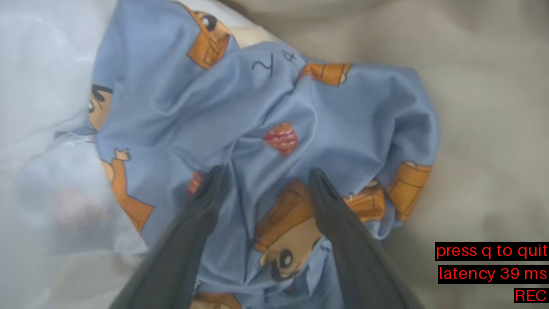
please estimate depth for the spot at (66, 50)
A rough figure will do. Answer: 103 millimetres.
